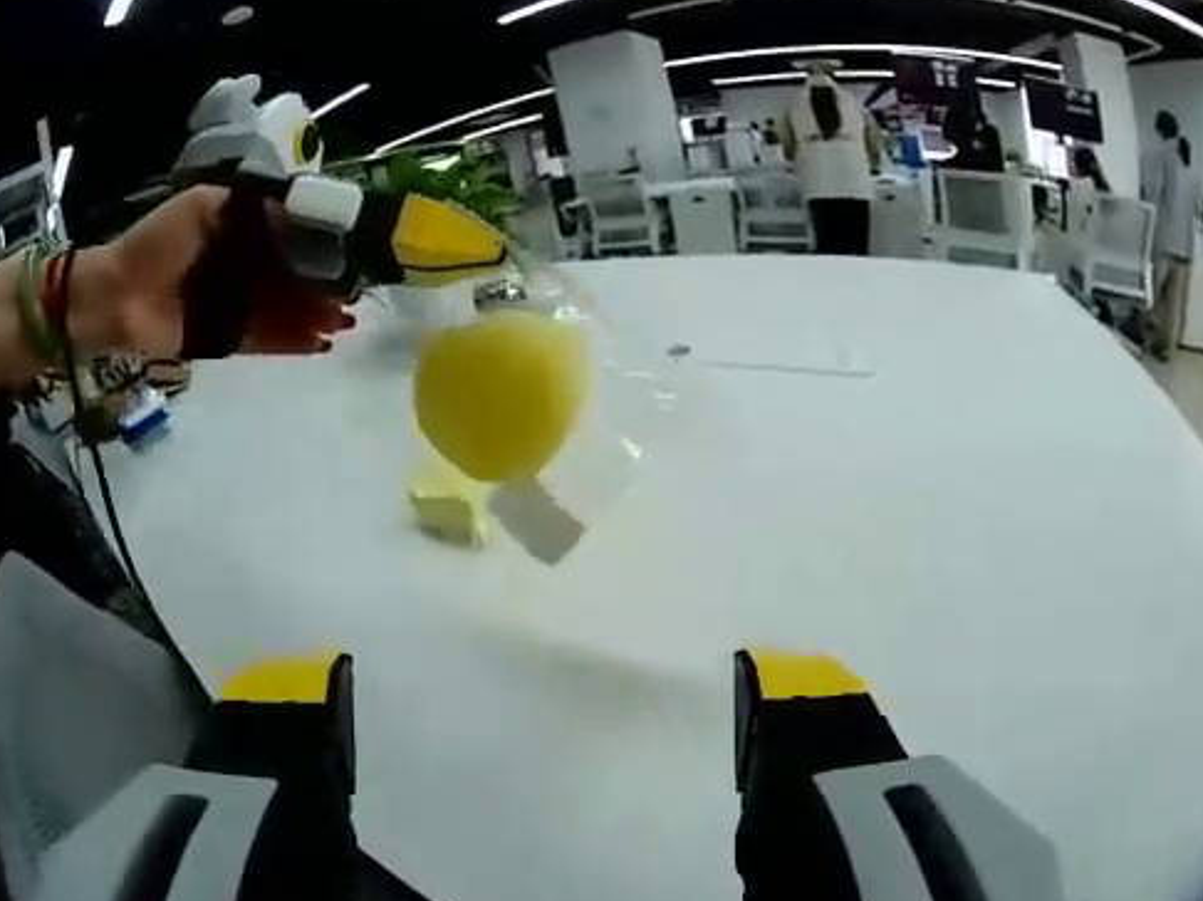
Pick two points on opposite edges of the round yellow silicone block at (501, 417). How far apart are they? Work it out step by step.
True span ≈ 7.4 cm
Edges: (501, 313), (501, 481)
Span in the image = 481 - 313 = 168 px
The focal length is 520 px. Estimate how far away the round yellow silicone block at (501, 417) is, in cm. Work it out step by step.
Depth = focal length * true span / span in the image = 520 * 7.4 / 168 = 22.9 cm
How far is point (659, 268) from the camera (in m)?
1.08
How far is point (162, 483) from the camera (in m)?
0.64
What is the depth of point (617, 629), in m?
0.29
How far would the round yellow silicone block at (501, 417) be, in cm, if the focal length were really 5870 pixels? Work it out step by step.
Depth = focal length * true span / span in the image = 5870 * 7.4 / 168 = 258.6 cm
